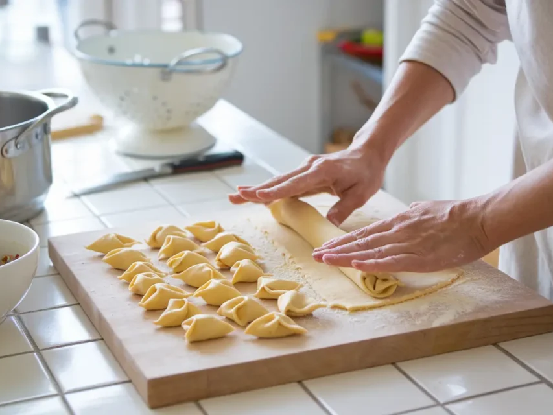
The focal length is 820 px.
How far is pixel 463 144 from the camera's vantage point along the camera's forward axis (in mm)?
2762

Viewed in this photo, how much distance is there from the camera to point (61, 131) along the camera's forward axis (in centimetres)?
180

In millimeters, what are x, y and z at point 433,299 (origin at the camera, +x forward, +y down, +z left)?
(1027, 115, -197)

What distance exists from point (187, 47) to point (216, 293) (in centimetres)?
98

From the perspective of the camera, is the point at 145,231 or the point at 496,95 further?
the point at 496,95

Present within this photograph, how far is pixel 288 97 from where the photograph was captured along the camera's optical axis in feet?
11.4

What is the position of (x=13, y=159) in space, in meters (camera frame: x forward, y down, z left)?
(1.27, -0.07, 0.40)

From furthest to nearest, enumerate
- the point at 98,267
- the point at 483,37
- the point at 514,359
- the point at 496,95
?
the point at 496,95
the point at 483,37
the point at 98,267
the point at 514,359

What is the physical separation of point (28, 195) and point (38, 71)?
1435mm

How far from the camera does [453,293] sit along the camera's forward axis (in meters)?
1.04

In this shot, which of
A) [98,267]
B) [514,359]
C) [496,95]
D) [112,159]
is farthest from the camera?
[496,95]

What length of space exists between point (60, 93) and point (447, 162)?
67.5 inches

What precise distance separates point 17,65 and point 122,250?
1.94m

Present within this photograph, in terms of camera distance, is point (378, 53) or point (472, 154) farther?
point (378, 53)

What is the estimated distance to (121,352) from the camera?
0.93 meters

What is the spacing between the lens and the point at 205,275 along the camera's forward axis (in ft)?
3.52

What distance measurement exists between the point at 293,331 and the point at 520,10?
58 cm

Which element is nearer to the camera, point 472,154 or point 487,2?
point 487,2

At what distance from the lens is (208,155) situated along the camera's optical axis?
164 cm

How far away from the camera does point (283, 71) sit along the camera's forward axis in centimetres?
344

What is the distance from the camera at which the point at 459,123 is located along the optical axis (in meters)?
2.75

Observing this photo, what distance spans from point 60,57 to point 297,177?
1.37m

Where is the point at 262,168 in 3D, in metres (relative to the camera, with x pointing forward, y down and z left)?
(1.65, -0.08, 0.03)
